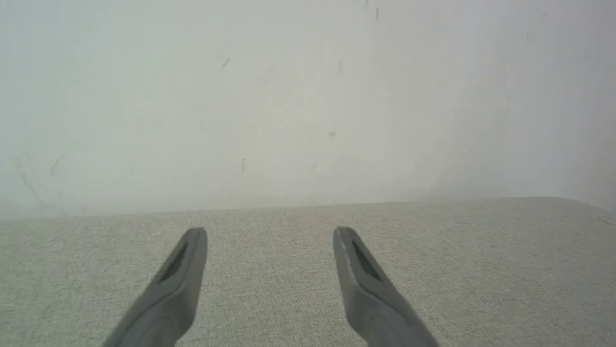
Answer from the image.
the surface at (431, 300) or the surface at (228, 2) nearer camera ... The surface at (431, 300)
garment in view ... No
